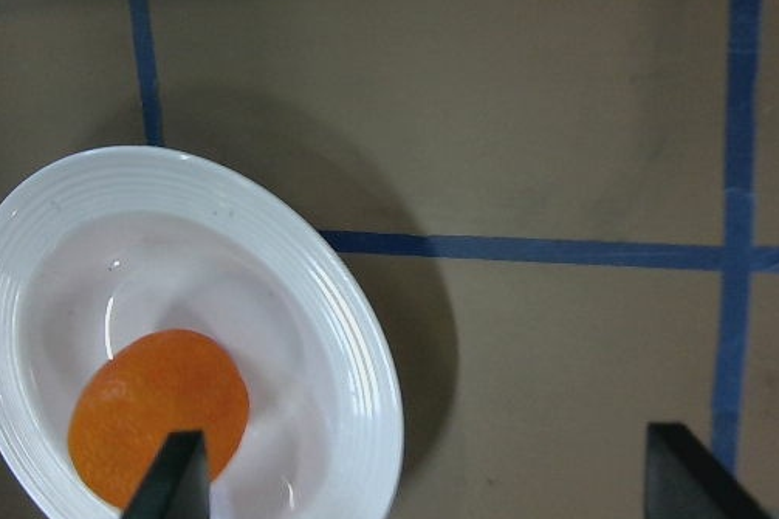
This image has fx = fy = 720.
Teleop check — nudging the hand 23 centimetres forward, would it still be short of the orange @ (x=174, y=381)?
nope
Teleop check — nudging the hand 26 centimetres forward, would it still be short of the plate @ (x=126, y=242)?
nope
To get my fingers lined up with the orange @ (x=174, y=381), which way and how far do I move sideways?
9.3 centimetres to the left
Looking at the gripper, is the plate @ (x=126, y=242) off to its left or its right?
left
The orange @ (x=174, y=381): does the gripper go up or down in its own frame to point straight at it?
down
